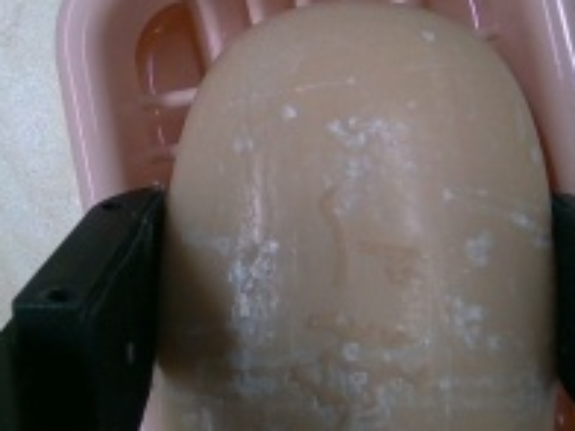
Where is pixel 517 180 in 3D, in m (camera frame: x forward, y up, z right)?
(0.080, 0.004, 0.029)

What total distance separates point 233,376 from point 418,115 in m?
0.038

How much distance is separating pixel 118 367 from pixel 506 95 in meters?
0.058

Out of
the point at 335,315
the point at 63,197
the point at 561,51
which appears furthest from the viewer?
the point at 63,197

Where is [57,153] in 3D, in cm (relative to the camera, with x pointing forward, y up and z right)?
(13.9, 1.4, -5.0)

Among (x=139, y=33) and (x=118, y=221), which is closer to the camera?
(x=118, y=221)

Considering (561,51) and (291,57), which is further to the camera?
(561,51)

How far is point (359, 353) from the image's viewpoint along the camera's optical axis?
0.236ft

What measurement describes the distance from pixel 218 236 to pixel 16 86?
85 millimetres

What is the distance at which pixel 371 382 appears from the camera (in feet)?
0.235

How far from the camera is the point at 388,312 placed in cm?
7.2

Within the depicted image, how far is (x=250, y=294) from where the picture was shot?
0.249 ft

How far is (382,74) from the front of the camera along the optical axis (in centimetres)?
7.8

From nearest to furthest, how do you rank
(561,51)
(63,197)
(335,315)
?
(335,315), (561,51), (63,197)

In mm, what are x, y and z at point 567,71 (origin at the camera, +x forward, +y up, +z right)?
(103, 23, 46)

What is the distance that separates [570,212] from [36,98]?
0.361ft

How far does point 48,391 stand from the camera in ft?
0.219

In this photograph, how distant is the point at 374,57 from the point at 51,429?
5.6 cm

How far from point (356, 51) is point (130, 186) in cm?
4.8

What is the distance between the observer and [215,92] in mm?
82

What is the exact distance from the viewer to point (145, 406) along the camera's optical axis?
0.084 metres

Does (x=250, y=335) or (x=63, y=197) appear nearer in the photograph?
(x=250, y=335)

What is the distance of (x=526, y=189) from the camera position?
3.18 inches
